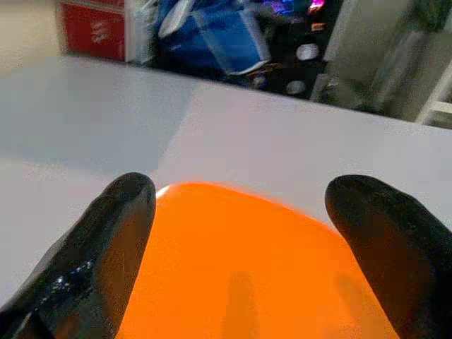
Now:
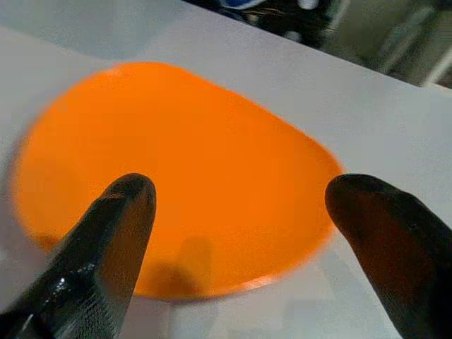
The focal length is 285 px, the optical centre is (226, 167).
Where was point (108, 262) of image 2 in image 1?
on the gripper
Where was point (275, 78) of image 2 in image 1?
[300, 159]
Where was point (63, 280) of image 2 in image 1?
on the gripper
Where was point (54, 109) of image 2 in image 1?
hidden
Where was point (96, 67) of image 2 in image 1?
hidden
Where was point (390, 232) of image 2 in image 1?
on the gripper
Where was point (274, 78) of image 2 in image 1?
[299, 160]
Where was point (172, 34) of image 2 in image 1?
[189, 126]
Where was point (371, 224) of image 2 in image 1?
on the gripper
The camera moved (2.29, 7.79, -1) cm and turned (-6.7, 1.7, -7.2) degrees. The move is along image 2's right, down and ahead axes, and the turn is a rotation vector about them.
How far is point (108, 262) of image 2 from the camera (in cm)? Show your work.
Match in image 1: it moves with the camera, so can't triangulate
Depth ≈ 6.2 cm
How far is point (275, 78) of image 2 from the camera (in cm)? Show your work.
Match in image 1: (300, 159)
Lens distortion: small
Without the rotation = (300, 159) rotated by (6.7, -1.7, 7.2) degrees = (294, 135)
Parallax in y = 135 - 78 = 57 px
Pixels from centre = 135 - 167 = -32 px
Depth = (focal length × move down - pixels from centre × move ahead) / parallax = (285 × 7.79 - (-32) × (-1)) / 57 = (2220.15 - 32) / 57 = 2188.15 / 57 = 38.4 cm
